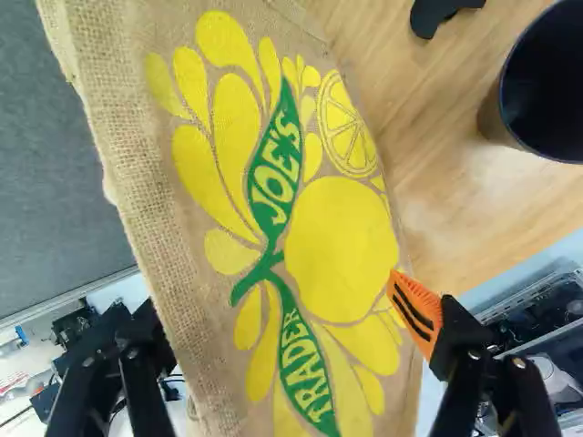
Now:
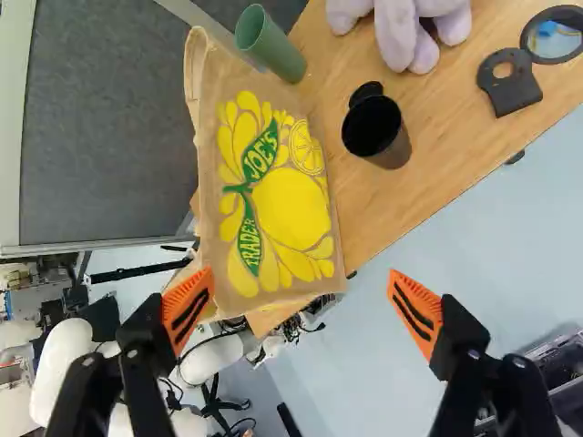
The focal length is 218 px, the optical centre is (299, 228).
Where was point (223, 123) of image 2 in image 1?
[181, 118]
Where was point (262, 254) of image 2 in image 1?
[329, 373]
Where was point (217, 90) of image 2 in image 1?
[132, 19]
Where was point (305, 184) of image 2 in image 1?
[357, 196]
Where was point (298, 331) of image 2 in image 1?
hidden
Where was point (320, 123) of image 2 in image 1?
[350, 71]
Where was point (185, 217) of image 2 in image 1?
hidden
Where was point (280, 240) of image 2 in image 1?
[343, 321]
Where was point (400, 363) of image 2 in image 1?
hidden
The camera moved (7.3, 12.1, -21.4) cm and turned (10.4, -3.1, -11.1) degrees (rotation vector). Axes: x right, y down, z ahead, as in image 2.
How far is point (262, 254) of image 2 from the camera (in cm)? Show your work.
Match in image 1: (329, 373)
Lens distortion: small
Without the rotation = (329, 373) rotated by (-10.4, 3.1, 11.1) degrees = (309, 445)
Parallax in y = 445 − 254 = 191 px
Pixels from centre = 445 − 228 = 217 px
Depth = (focal length × move down − pixels from centre × move ahead) ÷ parallax = (218 × 12.1 − 217 × (-21.4)) ÷ 191 = (2637.8 − (-4643.8)) ÷ 191 = 7281.6 ÷ 191 = 38.1 cm
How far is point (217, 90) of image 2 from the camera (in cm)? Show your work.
Match in image 1: (132, 19)
Lens distortion: too large to triangulate
Estimated depth ≈ 33.5 cm
